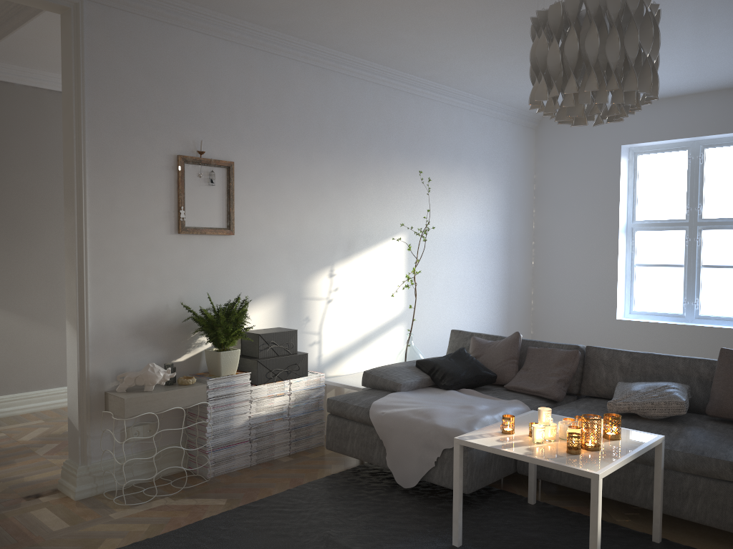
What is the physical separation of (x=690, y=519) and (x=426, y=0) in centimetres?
304

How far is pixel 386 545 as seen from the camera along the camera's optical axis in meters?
2.90

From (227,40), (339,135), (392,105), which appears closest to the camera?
(227,40)

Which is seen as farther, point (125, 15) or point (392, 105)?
point (392, 105)

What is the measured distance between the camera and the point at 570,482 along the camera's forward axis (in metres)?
3.36

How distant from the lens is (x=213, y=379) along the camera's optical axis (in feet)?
12.2

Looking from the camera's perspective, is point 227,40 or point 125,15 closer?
point 125,15

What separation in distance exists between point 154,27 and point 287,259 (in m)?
1.66

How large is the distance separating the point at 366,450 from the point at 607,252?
376cm

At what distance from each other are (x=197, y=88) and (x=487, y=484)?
113 inches

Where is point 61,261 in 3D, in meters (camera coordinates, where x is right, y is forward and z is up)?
(-2.59, 5.38, 0.20)

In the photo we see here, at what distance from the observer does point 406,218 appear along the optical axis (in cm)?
535

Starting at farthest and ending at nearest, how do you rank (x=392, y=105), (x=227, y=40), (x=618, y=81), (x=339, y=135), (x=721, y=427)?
(x=392, y=105) > (x=339, y=135) > (x=227, y=40) > (x=721, y=427) > (x=618, y=81)

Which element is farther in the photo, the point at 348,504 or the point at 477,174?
the point at 477,174

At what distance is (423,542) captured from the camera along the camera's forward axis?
9.61 feet

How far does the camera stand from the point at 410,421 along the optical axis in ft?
11.5

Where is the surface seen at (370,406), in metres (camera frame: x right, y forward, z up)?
(0.02, 3.80, -0.73)

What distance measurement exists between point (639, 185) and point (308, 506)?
4.79 m

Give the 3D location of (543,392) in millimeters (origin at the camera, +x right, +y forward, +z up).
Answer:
(1116, 3998, -683)

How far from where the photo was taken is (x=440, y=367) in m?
4.22

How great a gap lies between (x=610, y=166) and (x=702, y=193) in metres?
0.86

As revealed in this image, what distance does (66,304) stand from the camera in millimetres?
3488

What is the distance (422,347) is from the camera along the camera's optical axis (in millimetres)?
5572
